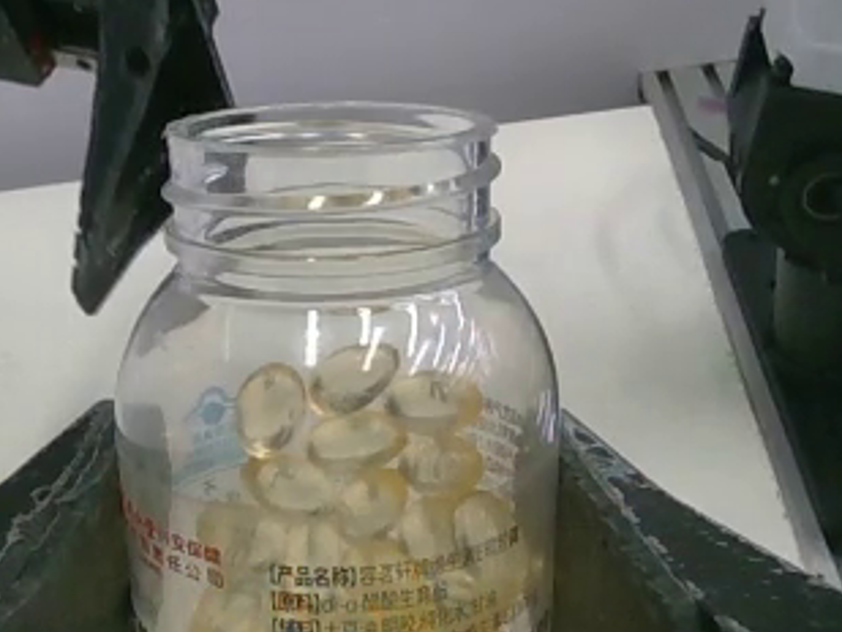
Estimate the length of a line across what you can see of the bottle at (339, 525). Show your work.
Physical size ≈ 4.6 cm
Edges: (126, 525), (551, 525)
Size in pixels = 551 - 126 = 425 px
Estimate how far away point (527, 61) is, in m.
0.72
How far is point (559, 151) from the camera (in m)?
0.66
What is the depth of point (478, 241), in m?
0.11
